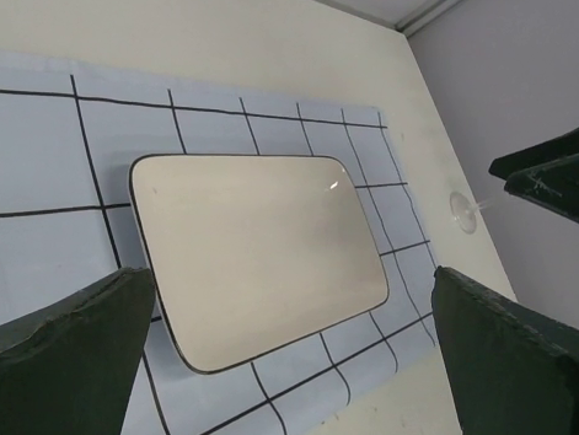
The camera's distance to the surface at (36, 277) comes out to 11 inches.
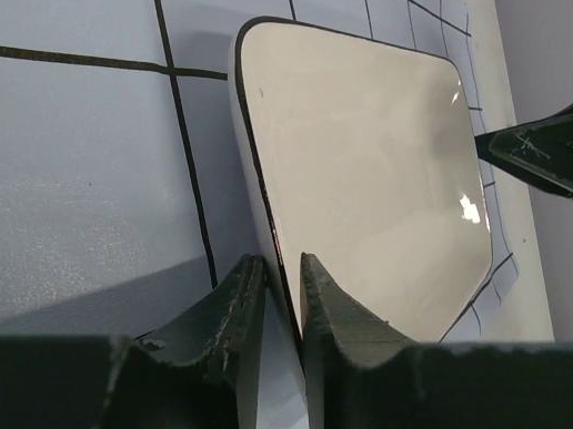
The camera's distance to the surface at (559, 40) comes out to 25 inches.
